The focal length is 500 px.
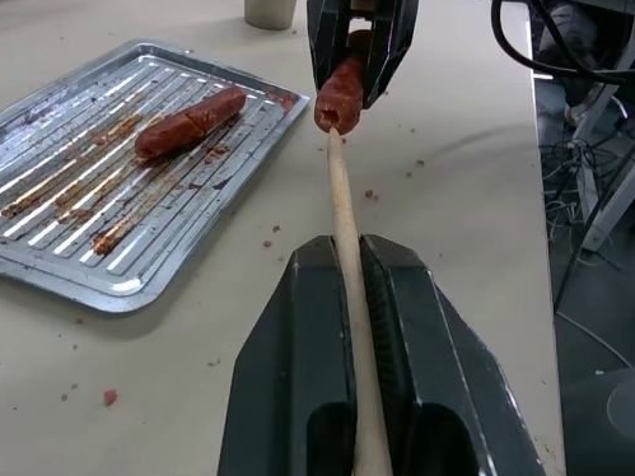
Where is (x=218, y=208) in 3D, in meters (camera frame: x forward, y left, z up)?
(0.244, 0.049, 0.015)

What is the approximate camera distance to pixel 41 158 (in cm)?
26.0

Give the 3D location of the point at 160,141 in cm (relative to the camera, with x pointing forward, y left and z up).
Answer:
(27.4, 8.7, 5.3)

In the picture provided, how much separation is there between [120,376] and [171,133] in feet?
0.491

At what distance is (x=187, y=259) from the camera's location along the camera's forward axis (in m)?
0.216

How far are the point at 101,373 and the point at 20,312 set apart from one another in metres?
0.044

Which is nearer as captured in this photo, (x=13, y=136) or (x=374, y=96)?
(x=374, y=96)

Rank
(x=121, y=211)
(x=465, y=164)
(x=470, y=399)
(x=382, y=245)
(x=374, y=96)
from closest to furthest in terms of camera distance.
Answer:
(x=470, y=399), (x=382, y=245), (x=374, y=96), (x=121, y=211), (x=465, y=164)

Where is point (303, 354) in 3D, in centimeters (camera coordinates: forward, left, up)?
(6.5, 0.2, -1.5)

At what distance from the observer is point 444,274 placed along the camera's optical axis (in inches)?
9.53

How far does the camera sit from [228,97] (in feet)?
1.052

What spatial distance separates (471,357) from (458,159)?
28.1 cm

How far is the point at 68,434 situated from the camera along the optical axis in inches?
6.23

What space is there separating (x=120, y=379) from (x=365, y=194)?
16.1cm

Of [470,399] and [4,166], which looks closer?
[470,399]

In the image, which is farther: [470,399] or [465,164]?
[465,164]

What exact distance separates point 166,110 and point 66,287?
0.539 ft

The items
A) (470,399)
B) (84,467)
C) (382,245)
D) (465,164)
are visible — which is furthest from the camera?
(465,164)

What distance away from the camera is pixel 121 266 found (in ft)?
0.689

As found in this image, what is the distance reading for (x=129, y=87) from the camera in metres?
0.336

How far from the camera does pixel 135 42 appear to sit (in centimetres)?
38.3

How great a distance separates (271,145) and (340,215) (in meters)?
0.197

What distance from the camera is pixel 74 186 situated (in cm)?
24.9
